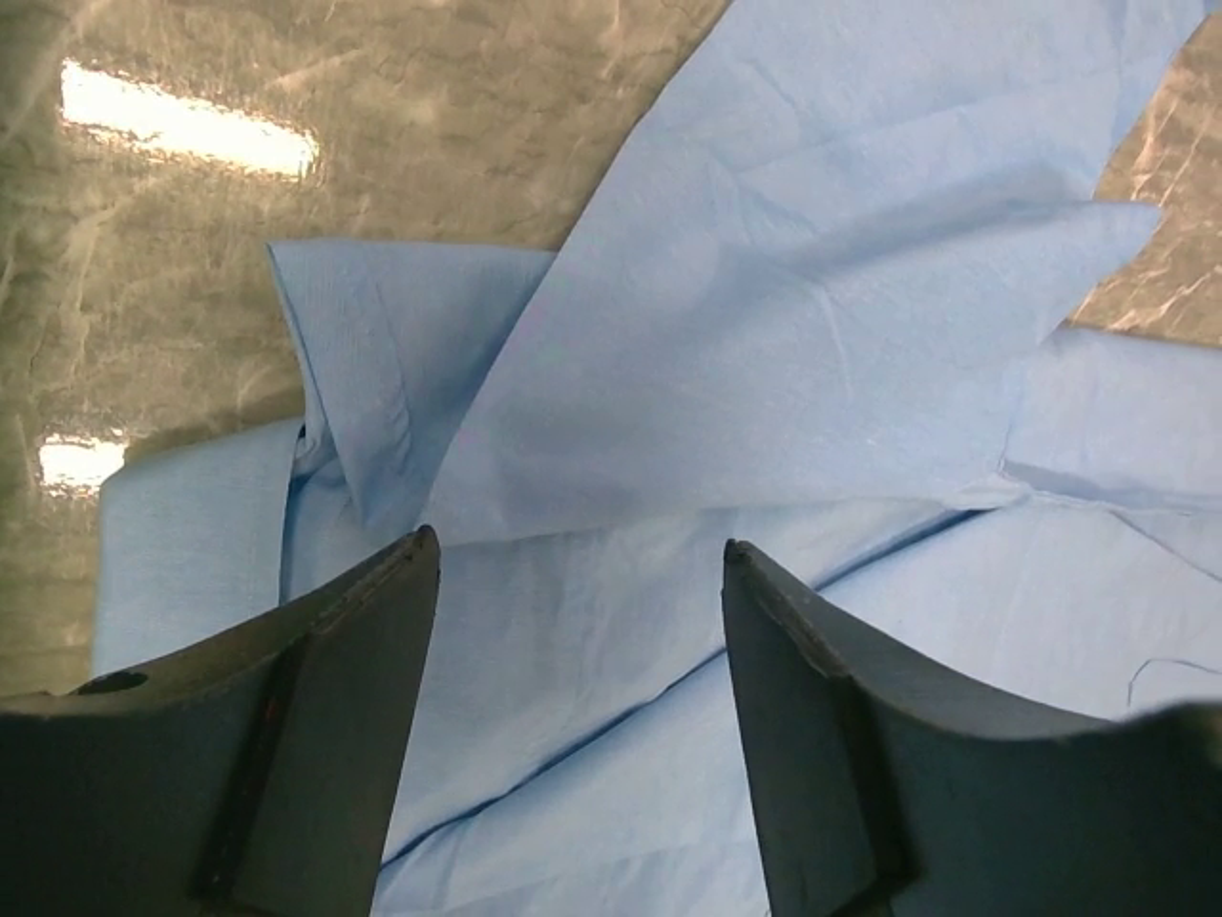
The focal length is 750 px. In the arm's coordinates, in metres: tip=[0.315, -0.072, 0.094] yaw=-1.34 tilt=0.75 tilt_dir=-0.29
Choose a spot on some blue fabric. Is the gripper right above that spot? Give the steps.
Blue fabric: at (787, 342)
Going straight down, the gripper lands at: (492, 476)
Gap right in the picture ≈ 0.092 m
Gap up in the picture ≈ 0.034 m
Picture right, in the arm's axes = (cos(yaw), sin(yaw)) = (cos(-1.34), sin(-1.34)) = (0.229, -0.973)
Picture up, in the arm's axes = (-sin(yaw), cos(yaw)) = (0.973, 0.229)
Move = gap right · picture right + gap up · picture up = 0.092 · (0.229, -0.973) + 0.034 · (0.973, 0.229) = (0.054, -0.082) m
Goal = tip + move = (0.315, -0.072) + (0.054, -0.082) = (0.369, -0.154) m
Distance to move = √(0.054² + (-0.082)²) = 0.098 m
Lined up (within 0.02 m)? 0.098 ≥ 0.02, so no
